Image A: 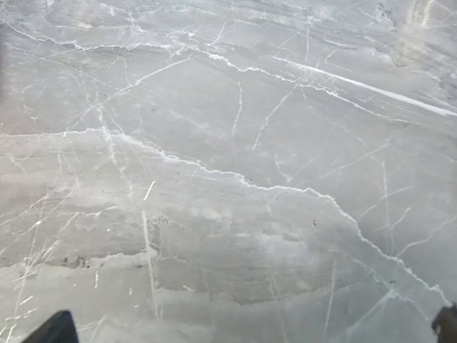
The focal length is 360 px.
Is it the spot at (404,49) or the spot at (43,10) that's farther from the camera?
spot at (43,10)
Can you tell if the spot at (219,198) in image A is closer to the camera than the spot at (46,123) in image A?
yes
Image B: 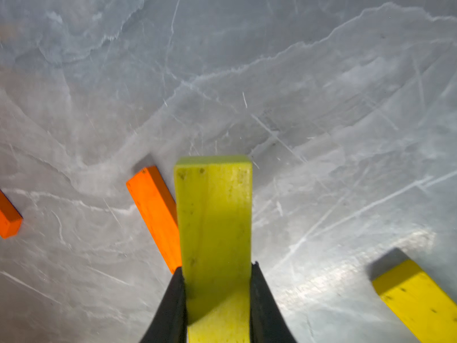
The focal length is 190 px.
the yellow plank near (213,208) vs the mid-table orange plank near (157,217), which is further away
mid-table orange plank
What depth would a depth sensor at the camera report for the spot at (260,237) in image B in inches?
6.3
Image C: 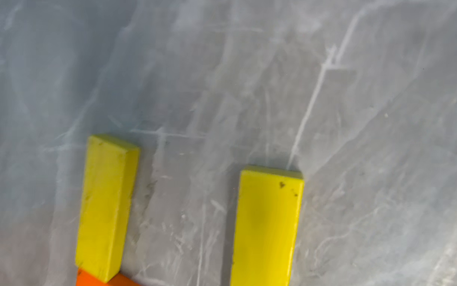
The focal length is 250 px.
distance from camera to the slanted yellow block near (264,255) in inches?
4.9
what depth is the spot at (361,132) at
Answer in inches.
4.8
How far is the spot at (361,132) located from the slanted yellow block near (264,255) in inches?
2.8
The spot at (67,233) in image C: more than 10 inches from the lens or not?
no
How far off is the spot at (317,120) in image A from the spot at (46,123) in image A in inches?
6.8
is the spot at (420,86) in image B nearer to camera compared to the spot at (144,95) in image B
yes
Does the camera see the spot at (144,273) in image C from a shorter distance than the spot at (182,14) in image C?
no
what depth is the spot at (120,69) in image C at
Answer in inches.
6.1
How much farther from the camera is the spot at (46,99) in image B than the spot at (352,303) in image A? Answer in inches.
1.5
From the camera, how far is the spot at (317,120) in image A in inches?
8.9
